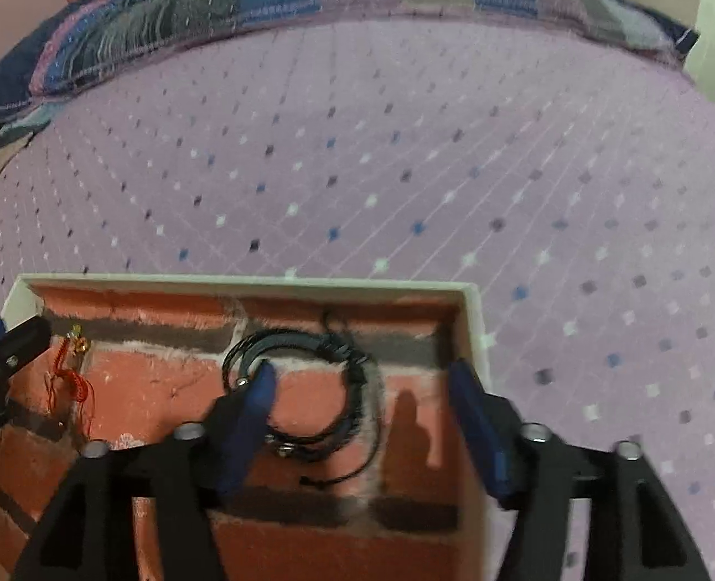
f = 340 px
The spot at column 216, row 180 vs the spot at column 228, row 260: is the first one nearer the camera? Reply YES or NO.
Answer: NO
How much distance separates the camera from the spot at column 252, row 143? Reply in plain English.
Answer: The camera's distance to the spot at column 252, row 143 comes out to 0.278 metres.
When you look at this picture and think about how far things are from the camera, which would you say is nearer, the spot at column 468, row 37 or the spot at column 478, row 22? Reply in plain English.
Answer: Out of the spot at column 468, row 37 and the spot at column 478, row 22, closest to the camera is the spot at column 468, row 37.
What distance separates the spot at column 468, row 37 from the spot at column 216, row 180? Reply in plain English.
Answer: The spot at column 468, row 37 and the spot at column 216, row 180 are 0.494 metres apart.
From the spot at column 118, row 48, how far is the spot at column 478, row 22? Reply in plain English.
Answer: As the crow flies, the spot at column 118, row 48 to the spot at column 478, row 22 is 0.813 metres.
How far does the spot at column 611, row 226 lie from the point of view of this shot? Reply in plain English.
Answer: Seen from the camera, the spot at column 611, row 226 lies at a depth of 0.209 metres.
I'm wondering how far the spot at column 611, row 226 is from the spot at column 252, row 143. Reply in plain English.
Answer: The spot at column 252, row 143 and the spot at column 611, row 226 are 0.312 metres apart.
What is the depth value of the spot at column 118, row 48? Reply in plain English.
Answer: In this image, the depth of the spot at column 118, row 48 is roughly 0.495 metres.
